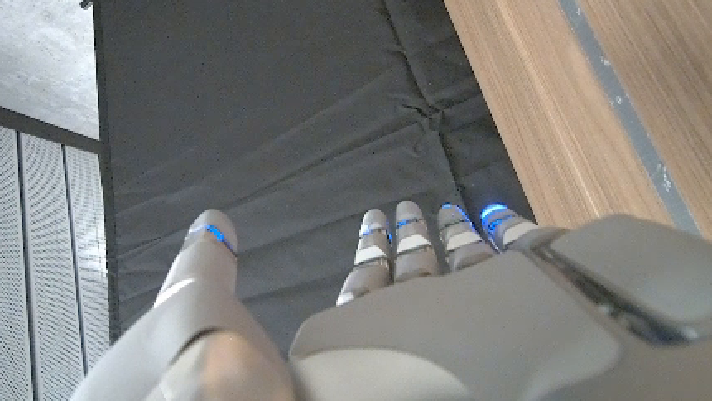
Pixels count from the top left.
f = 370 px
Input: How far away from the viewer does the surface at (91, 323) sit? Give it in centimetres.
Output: 145.3 centimetres
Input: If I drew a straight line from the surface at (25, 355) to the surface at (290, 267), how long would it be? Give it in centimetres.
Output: 124.1 centimetres
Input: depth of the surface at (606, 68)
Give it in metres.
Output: 0.243 metres
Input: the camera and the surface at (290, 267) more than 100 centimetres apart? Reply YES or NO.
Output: NO
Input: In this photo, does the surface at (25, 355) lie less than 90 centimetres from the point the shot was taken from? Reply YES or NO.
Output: NO
